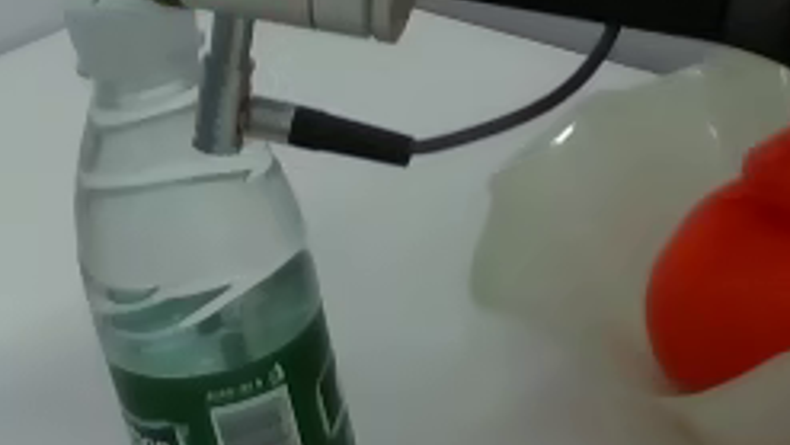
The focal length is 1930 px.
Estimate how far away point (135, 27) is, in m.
0.467
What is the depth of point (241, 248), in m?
0.485
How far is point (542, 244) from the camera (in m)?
0.593
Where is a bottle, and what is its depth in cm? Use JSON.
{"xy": [199, 276], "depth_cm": 48.4}
